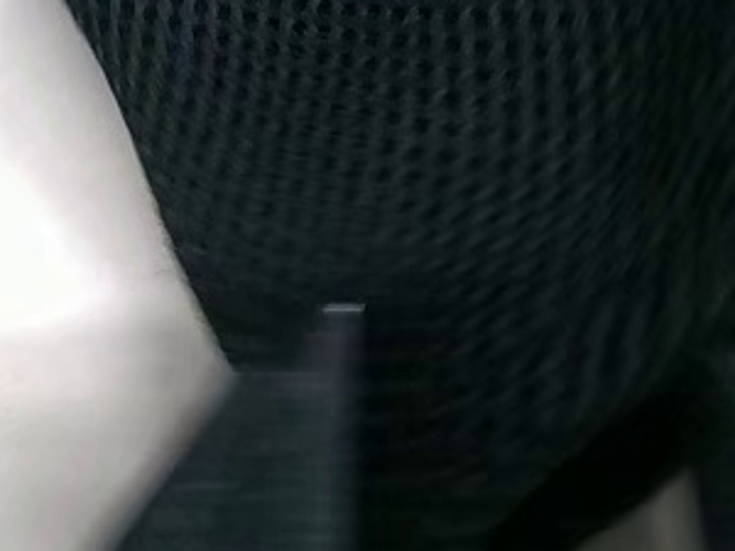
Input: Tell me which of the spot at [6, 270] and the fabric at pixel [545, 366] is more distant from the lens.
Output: The spot at [6, 270].
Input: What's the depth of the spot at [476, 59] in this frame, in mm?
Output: Around 110 mm.
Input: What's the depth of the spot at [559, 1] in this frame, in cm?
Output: Around 10.8 cm.
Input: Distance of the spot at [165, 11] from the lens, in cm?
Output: Around 13.3 cm.
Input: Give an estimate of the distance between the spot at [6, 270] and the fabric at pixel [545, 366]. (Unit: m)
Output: Around 0.086 m.
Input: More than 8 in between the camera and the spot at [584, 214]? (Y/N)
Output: N.
